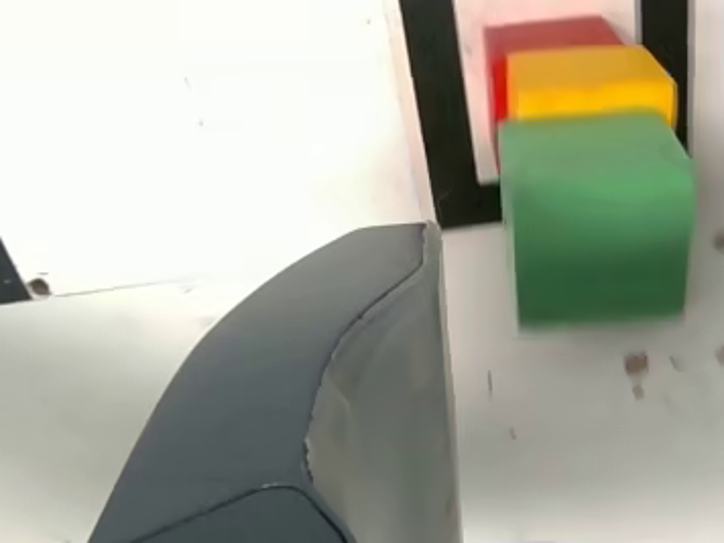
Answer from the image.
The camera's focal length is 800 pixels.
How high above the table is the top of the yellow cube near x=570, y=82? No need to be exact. ~8 cm
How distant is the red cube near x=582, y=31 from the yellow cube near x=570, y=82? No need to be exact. ~6 cm
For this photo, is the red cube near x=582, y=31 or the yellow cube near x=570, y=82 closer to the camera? the yellow cube
